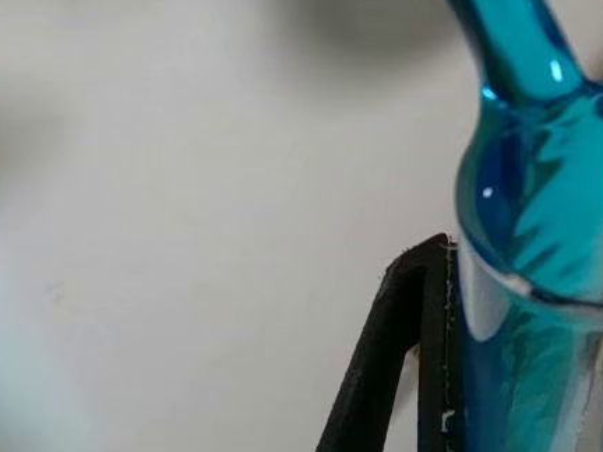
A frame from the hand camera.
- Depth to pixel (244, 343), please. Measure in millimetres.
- 281 mm, roughly.
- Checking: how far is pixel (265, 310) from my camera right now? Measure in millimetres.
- 274 mm from the camera.
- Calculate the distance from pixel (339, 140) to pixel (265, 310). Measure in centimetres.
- It's about 6.3 cm.
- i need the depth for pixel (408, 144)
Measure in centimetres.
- It's about 25.8 cm away.
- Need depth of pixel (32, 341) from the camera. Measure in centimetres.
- Depth: 21.9 cm.
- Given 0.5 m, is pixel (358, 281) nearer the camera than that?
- Yes
